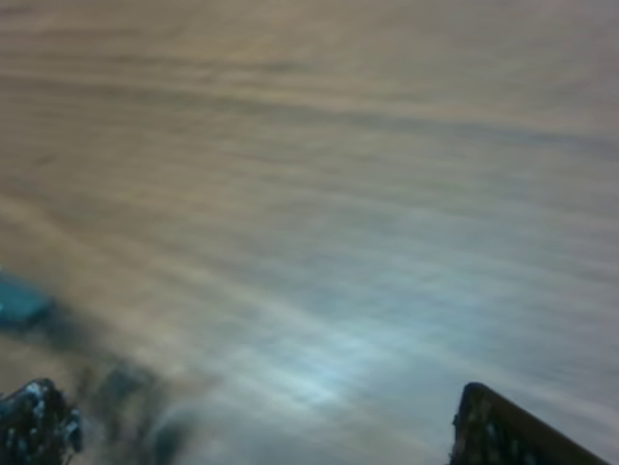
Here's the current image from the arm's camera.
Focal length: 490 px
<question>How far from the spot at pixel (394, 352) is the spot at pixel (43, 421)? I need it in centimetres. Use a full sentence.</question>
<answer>The distance from the spot at pixel (43, 421) to the spot at pixel (394, 352) is 15.5 centimetres.</answer>
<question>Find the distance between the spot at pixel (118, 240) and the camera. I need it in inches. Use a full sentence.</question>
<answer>The camera is separated from the spot at pixel (118, 240) by 9.4 inches.</answer>
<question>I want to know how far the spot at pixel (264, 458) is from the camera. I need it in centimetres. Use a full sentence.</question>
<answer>The z-distance from the camera to the spot at pixel (264, 458) is 20.0 centimetres.</answer>
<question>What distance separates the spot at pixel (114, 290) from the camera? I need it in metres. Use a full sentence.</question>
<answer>In camera coordinates, the spot at pixel (114, 290) has a depth of 0.229 metres.</answer>
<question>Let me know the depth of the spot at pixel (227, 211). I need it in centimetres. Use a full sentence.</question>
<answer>Measured from the camera, the spot at pixel (227, 211) is 23.8 centimetres away.</answer>
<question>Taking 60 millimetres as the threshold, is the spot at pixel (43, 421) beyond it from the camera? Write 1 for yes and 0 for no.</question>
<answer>1</answer>
